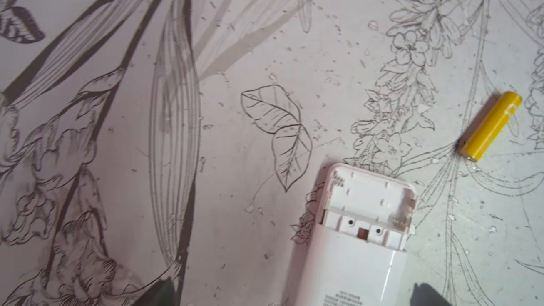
**Question:** Quick one: is the gripper right or left of the remote control in the frame?
**Answer:** left

**Question:** Could you work out how the face-down white plastic remote @ 357,241 must move to reach the remote control @ 349,271, in terms of the camera's left/right, up/down and forward/back? Use inches.
**Answer:** 0.2 inches to the left, 0.6 inches down and 0.0 inches forward

